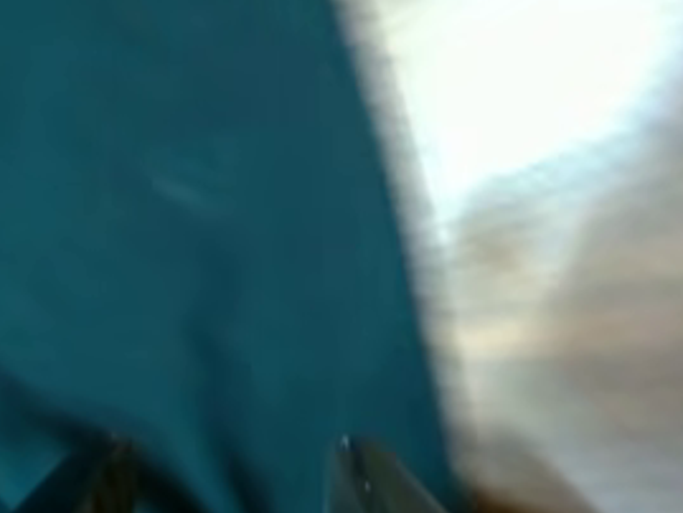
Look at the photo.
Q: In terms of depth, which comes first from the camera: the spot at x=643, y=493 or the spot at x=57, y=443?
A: The spot at x=643, y=493
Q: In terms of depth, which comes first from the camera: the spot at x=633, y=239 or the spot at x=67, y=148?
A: The spot at x=633, y=239
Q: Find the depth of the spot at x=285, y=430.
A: Approximately 0.194 meters
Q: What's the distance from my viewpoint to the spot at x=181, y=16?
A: Approximately 0.183 meters
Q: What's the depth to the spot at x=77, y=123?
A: Approximately 0.200 meters
